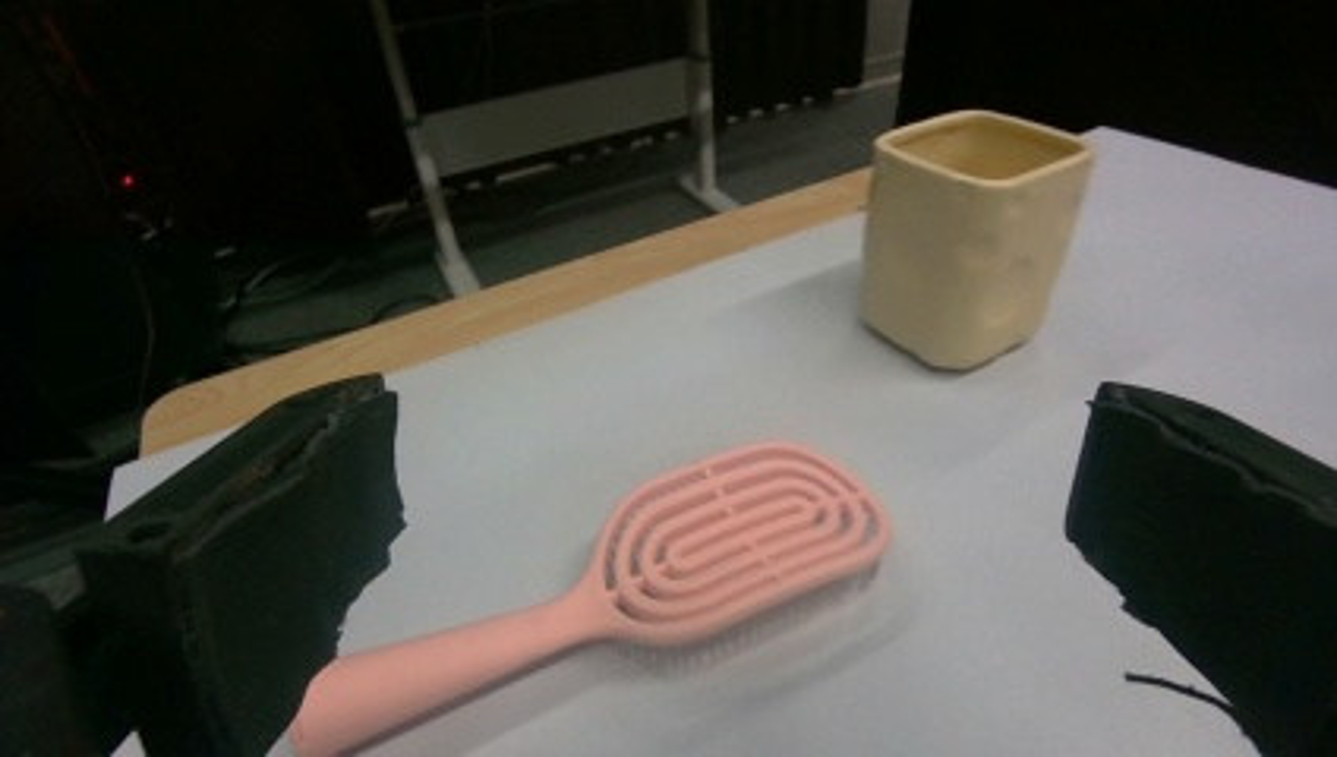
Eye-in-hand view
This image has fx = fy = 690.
If a pointer landed on the beige cup at column 960, row 269 when it was meant for the brush handle at column 383, row 686, which direction would correct it, left or right? Format: JSON
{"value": "left"}

The arm nudges the brush handle at column 383, row 686 directly toward the beige cup at column 960, row 269. In which image direction does the brush handle at column 383, row 686 move, right or left? Format: JSON
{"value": "right"}

Once the picture is rotated 180 degrees, which would have the smaller top-origin y pixel value, the pink plastic vented hairbrush at column 758, row 525 or the beige cup at column 960, row 269? Format: JSON
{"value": "the pink plastic vented hairbrush"}

